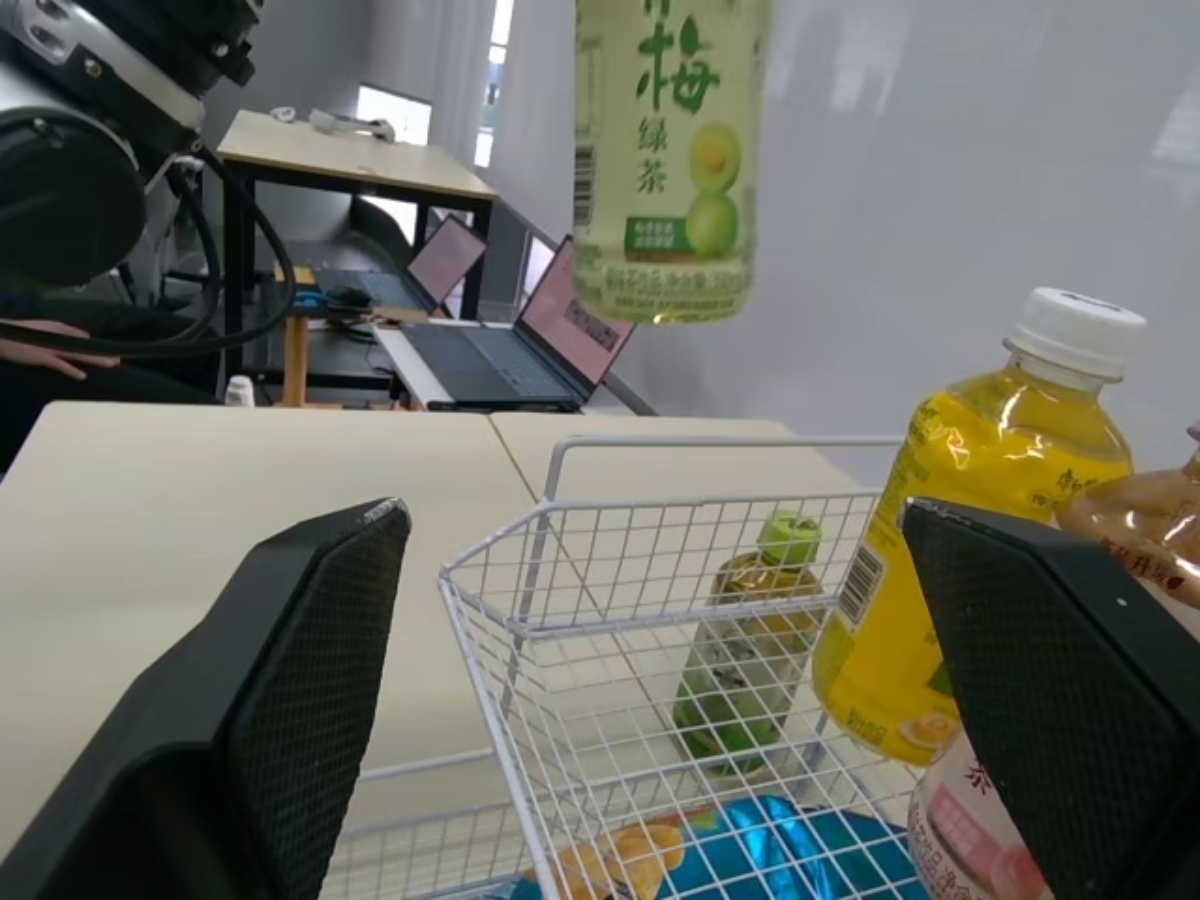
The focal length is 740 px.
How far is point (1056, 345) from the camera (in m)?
0.18
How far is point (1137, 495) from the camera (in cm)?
16.3
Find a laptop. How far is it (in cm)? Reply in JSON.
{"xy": [539, 364], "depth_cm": 119.4}
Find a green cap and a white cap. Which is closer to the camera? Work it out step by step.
Green cap: pixel (790, 539), depth ≈ 36.4 cm
White cap: pixel (1069, 329), depth ≈ 18.2 cm
Compare the depths: 18.2 < 36.4
Answer: white cap
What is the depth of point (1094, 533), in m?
0.16
